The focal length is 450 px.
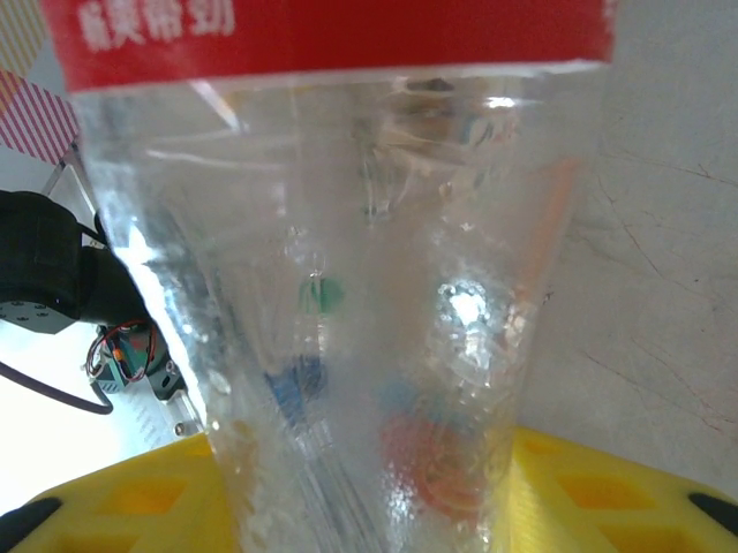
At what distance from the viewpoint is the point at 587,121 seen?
238mm

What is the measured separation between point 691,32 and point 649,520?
10.20 inches

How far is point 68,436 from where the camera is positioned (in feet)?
1.441

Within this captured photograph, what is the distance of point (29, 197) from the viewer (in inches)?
12.38

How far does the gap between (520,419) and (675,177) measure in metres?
0.138

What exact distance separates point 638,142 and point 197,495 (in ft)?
0.816

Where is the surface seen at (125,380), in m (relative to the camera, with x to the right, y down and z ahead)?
(-0.209, 0.090, 0.394)

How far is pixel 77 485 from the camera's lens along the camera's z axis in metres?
0.067

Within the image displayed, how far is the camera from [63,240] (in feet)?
1.057

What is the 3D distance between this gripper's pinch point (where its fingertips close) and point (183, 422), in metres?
0.309

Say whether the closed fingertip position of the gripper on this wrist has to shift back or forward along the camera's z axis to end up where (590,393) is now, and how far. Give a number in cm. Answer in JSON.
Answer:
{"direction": "forward", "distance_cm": 11.9}

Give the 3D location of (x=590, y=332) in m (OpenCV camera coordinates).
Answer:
(0.110, 0.026, 0.218)

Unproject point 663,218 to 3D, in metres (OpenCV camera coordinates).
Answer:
(0.142, -0.028, 0.212)

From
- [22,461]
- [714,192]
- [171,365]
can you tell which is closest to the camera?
[714,192]

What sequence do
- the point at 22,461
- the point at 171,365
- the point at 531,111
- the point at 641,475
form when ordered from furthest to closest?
the point at 22,461 → the point at 171,365 → the point at 531,111 → the point at 641,475

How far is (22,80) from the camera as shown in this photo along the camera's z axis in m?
0.515

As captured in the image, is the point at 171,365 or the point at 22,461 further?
the point at 22,461

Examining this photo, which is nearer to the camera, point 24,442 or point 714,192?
point 714,192

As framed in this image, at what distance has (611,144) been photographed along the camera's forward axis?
232 millimetres

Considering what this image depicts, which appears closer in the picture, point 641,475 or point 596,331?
point 641,475

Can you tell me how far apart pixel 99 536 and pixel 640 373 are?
0.216 m

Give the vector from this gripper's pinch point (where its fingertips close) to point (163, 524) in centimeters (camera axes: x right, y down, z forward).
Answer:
(-2.7, -0.3, -3.5)

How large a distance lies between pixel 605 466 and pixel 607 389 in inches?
6.25

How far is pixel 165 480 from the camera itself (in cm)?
7.0

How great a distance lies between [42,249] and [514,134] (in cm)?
31.0

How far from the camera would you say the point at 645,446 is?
0.196 metres

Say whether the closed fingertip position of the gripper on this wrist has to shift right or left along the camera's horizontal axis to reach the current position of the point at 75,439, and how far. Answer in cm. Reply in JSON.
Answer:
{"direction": "left", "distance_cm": 27.9}
